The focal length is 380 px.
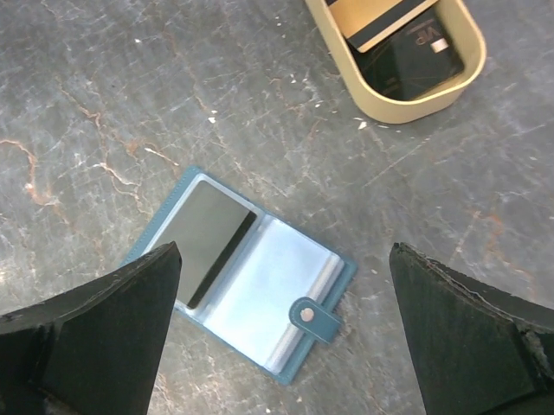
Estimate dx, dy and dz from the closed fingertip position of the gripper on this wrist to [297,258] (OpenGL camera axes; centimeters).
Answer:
(1.2, -2.0, -12.9)

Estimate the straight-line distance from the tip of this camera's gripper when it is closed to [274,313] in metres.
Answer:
0.134

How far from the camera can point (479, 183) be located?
11.69 inches

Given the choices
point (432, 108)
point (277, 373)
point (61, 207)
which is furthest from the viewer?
point (61, 207)

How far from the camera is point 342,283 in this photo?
0.283 m

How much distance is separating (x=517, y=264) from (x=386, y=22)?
0.219 metres

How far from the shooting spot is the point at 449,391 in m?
0.095

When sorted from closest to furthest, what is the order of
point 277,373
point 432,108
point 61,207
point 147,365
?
point 147,365 < point 277,373 < point 432,108 < point 61,207

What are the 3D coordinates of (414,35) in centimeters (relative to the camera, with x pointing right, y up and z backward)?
(11.3, 14.1, -30.3)

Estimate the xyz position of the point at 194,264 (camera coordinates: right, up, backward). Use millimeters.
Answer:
(-62, -43, -283)

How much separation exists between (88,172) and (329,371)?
0.254 m

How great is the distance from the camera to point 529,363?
0.063m

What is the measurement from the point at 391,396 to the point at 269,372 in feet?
0.297

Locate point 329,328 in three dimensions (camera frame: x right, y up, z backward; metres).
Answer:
(0.037, -0.085, -0.261)

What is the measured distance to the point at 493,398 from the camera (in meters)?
0.074

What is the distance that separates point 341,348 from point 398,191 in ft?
0.429

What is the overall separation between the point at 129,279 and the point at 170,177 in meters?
0.222

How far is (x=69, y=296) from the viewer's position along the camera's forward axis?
0.092 metres

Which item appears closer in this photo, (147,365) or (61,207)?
(147,365)

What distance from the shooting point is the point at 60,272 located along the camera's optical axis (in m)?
0.304

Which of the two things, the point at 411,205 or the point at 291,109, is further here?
the point at 291,109

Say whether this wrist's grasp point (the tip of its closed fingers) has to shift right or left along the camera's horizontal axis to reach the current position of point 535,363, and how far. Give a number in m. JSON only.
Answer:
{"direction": "right", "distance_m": 0.041}

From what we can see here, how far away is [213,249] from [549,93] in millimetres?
310

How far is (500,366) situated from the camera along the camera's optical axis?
2.83 inches

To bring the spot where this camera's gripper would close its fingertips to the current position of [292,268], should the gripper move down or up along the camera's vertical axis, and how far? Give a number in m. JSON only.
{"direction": "down", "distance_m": 0.028}

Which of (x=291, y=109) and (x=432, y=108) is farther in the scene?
(x=291, y=109)

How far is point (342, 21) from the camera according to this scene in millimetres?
306
